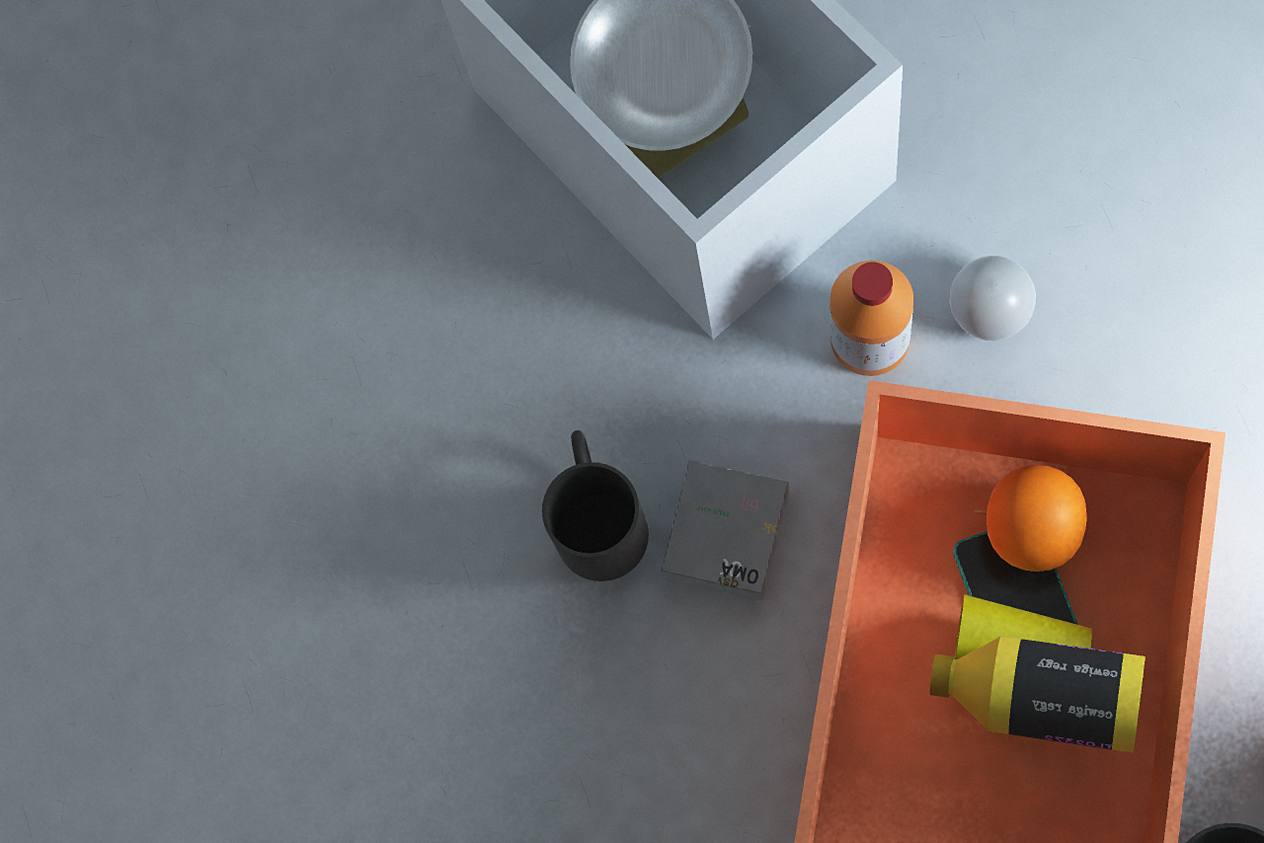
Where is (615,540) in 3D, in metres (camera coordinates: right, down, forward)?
(-0.013, 0.093, 1.768)

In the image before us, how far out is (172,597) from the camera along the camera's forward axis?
5.880ft

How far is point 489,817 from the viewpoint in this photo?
1721 mm

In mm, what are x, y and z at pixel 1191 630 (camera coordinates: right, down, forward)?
(395, 148, 1593)

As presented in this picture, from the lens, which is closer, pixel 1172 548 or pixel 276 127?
pixel 1172 548

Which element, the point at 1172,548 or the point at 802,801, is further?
the point at 1172,548

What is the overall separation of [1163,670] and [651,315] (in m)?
0.49

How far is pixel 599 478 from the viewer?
1.74 meters

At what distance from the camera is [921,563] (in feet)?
5.72

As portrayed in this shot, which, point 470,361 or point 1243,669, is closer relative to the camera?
point 1243,669

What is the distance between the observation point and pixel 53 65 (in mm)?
1933

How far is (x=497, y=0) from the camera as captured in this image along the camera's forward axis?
176.7 cm

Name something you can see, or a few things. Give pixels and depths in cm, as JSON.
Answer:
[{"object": "bowl", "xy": [662, 67], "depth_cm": 171.9}, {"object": "bottle", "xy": [1047, 691], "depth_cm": 158.4}]

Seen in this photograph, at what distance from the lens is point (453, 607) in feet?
5.80

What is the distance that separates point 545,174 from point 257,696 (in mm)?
485

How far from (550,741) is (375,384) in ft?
1.07

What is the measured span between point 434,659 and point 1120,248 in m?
0.64

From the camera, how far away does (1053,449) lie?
67.67 inches
